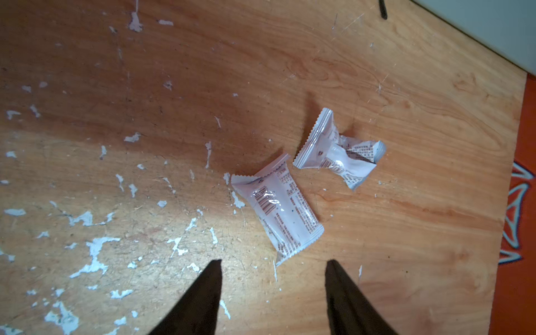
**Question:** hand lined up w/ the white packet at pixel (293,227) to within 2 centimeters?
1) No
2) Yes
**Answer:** 1)

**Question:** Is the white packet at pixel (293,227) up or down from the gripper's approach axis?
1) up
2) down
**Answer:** 2)

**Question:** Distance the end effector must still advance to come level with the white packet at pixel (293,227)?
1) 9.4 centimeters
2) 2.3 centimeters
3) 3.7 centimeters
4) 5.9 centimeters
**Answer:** 4)

